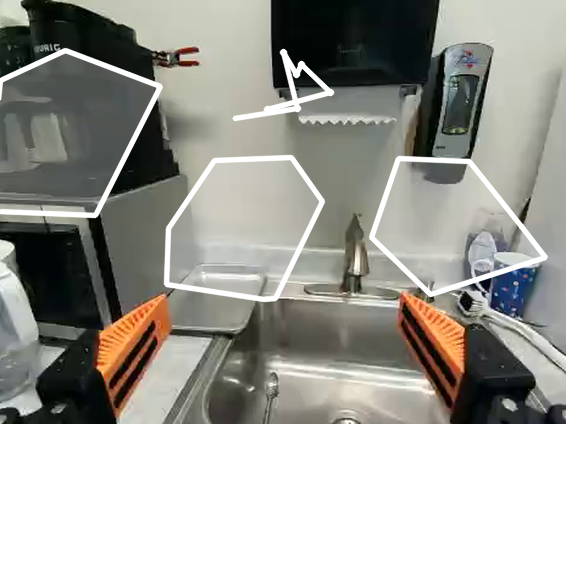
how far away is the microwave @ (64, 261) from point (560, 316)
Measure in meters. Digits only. 0.974
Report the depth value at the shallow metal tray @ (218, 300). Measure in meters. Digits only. 0.755
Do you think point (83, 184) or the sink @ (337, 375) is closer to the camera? point (83, 184)
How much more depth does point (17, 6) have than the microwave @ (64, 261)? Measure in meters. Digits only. 0.181
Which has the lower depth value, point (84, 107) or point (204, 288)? point (84, 107)
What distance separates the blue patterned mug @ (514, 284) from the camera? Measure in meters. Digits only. 0.650
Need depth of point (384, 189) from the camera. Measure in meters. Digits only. 0.819
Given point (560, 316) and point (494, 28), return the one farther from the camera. point (494, 28)
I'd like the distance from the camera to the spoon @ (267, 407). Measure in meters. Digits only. 0.668
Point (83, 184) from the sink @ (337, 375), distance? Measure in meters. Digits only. 0.741
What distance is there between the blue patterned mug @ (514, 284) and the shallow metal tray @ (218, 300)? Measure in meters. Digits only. 0.707
